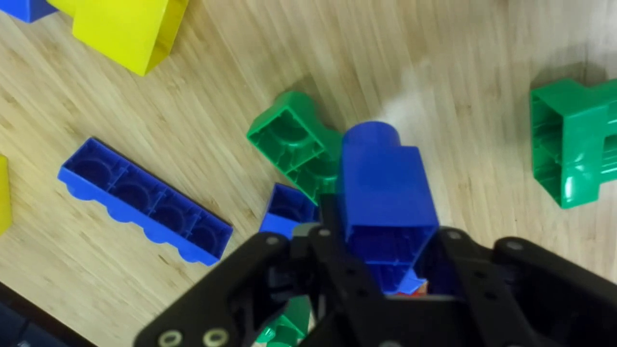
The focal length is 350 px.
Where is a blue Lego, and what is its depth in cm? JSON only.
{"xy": [292, 210], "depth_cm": 25.4}
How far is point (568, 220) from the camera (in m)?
0.24
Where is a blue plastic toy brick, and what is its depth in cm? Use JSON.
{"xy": [103, 179], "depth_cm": 25.4}
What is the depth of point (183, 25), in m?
0.20
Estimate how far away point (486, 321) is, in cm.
7.8
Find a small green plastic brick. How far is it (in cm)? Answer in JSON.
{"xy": [296, 142], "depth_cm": 20.7}
